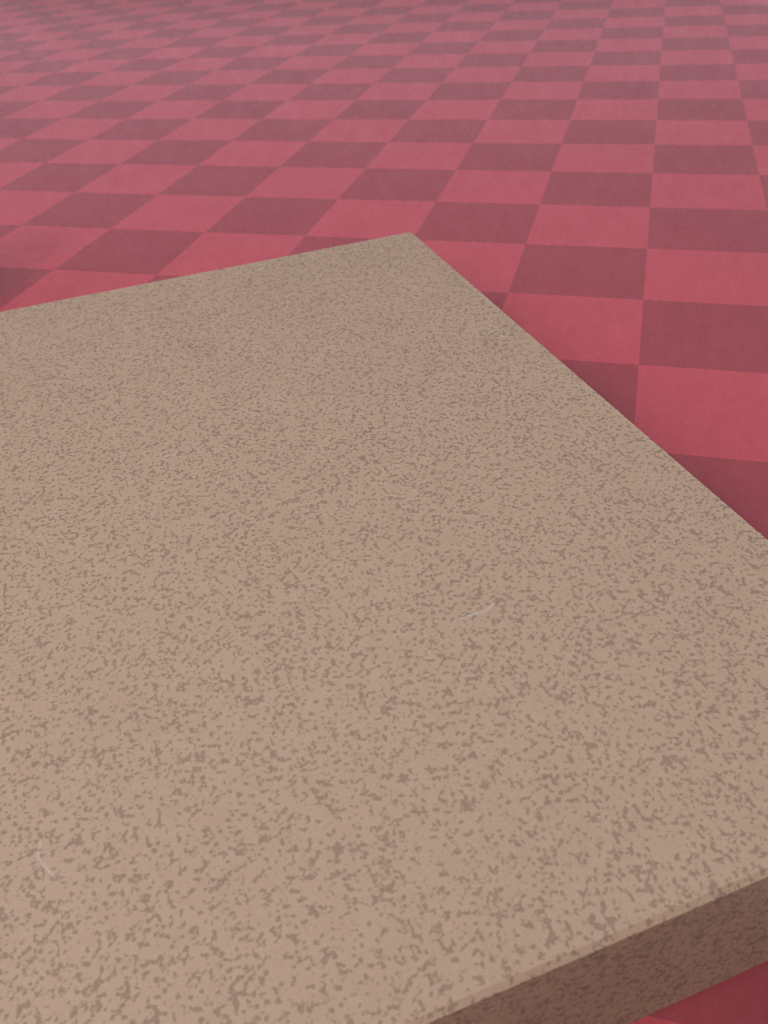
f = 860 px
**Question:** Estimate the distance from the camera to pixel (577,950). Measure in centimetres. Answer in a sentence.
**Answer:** The depth is 11 cm.

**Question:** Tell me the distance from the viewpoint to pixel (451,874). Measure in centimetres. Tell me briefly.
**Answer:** Maybe 12 cm.

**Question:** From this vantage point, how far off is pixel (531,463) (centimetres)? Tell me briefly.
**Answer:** 19 cm, roughly.

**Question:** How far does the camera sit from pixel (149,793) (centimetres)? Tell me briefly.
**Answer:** Somewhere near 13 cm.

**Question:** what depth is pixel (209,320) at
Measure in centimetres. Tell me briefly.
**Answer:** Looks like 26 cm.

